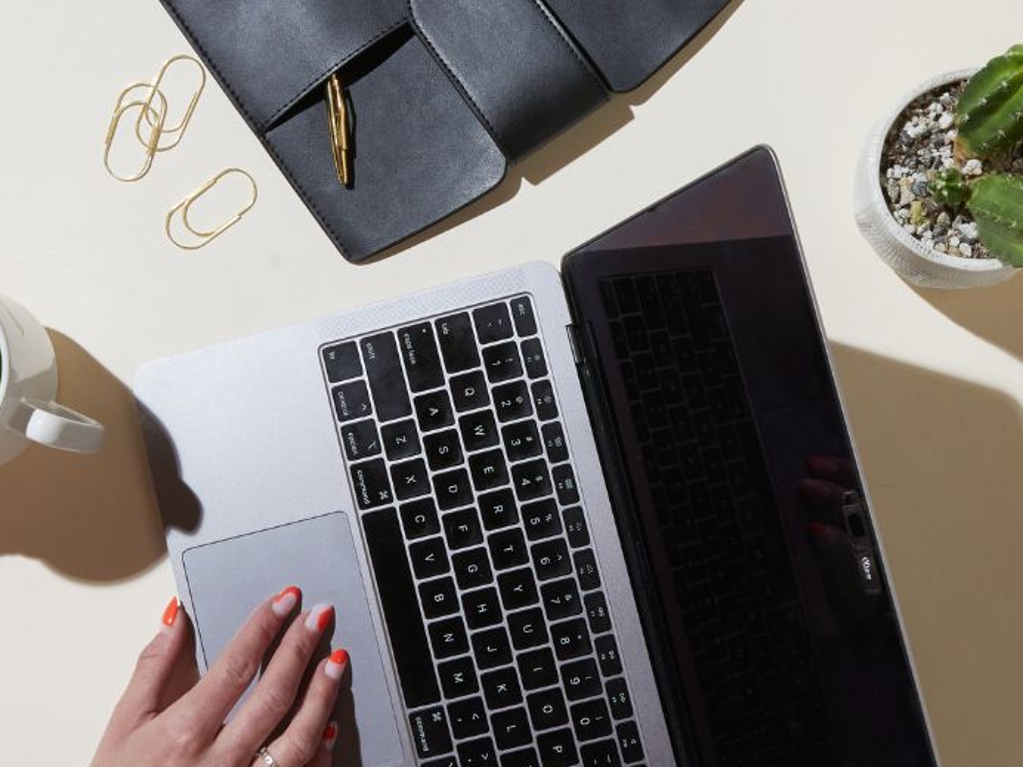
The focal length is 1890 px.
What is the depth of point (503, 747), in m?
0.862
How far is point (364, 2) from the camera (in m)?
0.874
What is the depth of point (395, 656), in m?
0.865
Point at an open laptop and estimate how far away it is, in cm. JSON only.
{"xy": [563, 594], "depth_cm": 86.5}
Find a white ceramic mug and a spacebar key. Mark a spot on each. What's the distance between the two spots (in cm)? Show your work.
White ceramic mug: pixel (9, 408), depth ≈ 79.3 cm
Spacebar key: pixel (399, 608), depth ≈ 86.6 cm
Offset in the image plane ≈ 18.5 cm
Depth offset = 86.6 - 79.3 = 7.3 cm
Total distance = √(offset in the image plane² + depth offset²) = √(18.5² + 7.3²) = 19.9 cm
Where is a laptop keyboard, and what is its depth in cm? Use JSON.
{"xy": [493, 611], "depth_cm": 86.5}
